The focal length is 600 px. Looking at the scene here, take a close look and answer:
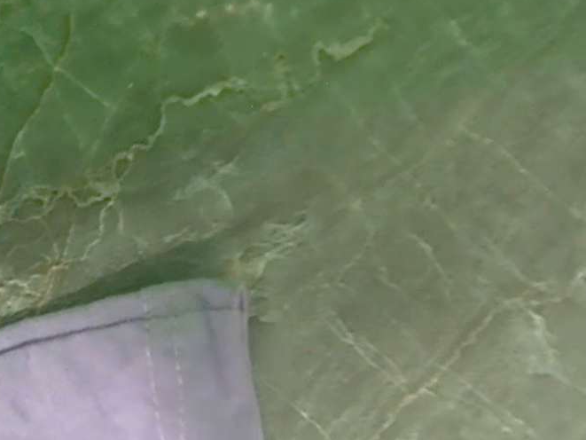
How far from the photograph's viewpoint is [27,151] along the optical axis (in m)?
0.125

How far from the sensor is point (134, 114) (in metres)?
0.132

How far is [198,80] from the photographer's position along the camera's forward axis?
0.445 feet

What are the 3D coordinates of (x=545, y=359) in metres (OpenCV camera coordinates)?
(0.051, 0.029, 0.158)

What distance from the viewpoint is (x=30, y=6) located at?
0.125 metres

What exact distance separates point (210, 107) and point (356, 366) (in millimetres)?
64

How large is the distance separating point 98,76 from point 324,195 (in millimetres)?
56

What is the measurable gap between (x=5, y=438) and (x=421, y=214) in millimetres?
105

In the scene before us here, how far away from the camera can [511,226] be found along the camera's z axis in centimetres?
15.6

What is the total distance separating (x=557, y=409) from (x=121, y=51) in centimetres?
12.2

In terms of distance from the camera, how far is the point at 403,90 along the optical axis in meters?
0.148

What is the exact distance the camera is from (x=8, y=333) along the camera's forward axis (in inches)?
4.88

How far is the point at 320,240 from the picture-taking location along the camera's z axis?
0.144 m

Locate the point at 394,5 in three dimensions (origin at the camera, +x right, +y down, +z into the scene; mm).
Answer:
(19, -43, 147)

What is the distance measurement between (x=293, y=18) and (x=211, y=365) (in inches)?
2.92

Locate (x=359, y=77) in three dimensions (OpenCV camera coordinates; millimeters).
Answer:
(12, -29, 146)

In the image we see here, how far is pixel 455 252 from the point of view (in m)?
0.152

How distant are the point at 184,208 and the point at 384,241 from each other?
0.044 m
